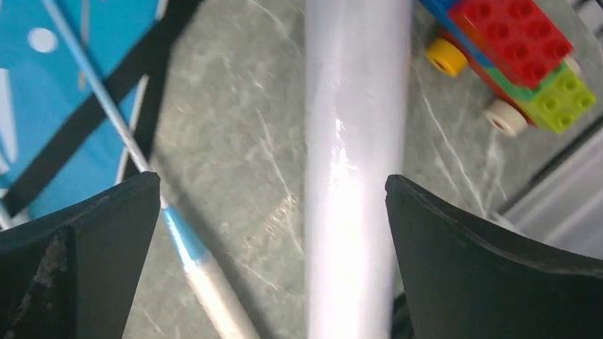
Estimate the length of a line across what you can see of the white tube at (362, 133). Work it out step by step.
Real size ~ 6.0 cm
Edge pixels: (307, 132), (404, 134)
Size in the image = sqrt((404 - 307)**2 + (134 - 132)**2) = 97 px
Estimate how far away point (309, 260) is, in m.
0.27
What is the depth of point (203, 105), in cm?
28.5
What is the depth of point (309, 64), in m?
0.24
